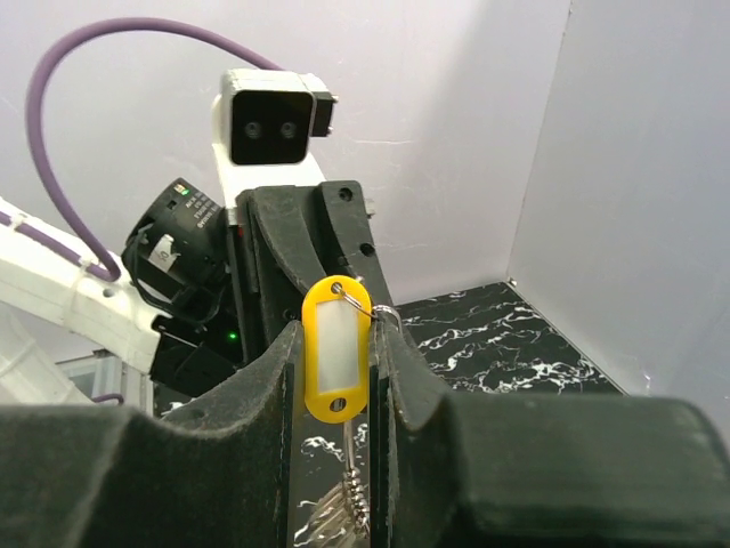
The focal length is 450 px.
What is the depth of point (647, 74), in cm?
63.4
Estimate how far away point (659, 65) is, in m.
0.615
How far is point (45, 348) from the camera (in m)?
0.728
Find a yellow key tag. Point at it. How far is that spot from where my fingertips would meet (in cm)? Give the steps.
Where the fingertips would meet: at (341, 328), depth ≈ 14.9 cm
Yellow key tag: at (335, 328), depth ≈ 13.7 cm
Forward = object depth - fingertip depth = 13.7 - 14.9 = -1.2 cm
Right of the fingertips ≈ -0.1 cm
Down from the fingertips ≈ -0.2 cm
Total distance = sqrt(forward^2 + right^2 + down^2) = sqrt((-1.2)^2 + (-0.1)^2 + (-0.2)^2) = 1.2 cm
